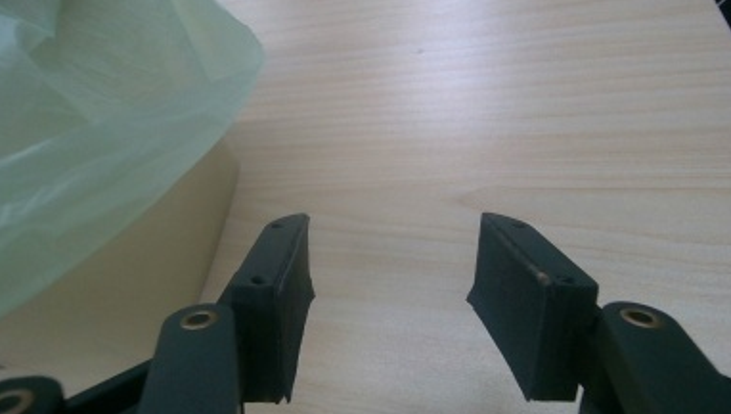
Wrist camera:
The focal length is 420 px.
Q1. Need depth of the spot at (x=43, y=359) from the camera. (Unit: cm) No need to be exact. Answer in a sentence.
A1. The estimated depth of the spot at (x=43, y=359) from the camera is 13 cm.

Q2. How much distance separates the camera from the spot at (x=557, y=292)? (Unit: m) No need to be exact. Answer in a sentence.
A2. Looking through the camera, the spot at (x=557, y=292) is about 0.07 m away.

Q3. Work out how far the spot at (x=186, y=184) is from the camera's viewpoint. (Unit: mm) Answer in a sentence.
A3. The spot at (x=186, y=184) appears at a camera distance of 181 mm.

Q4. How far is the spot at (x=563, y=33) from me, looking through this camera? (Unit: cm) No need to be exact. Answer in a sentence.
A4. The estimated depth of the spot at (x=563, y=33) from the camera is 24 cm.

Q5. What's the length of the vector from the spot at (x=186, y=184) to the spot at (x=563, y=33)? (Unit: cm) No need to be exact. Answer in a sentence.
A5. In the real scene, the spot at (x=186, y=184) and the spot at (x=563, y=33) are separated by 22 cm, point to point.

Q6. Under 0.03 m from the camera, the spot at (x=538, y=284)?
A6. No

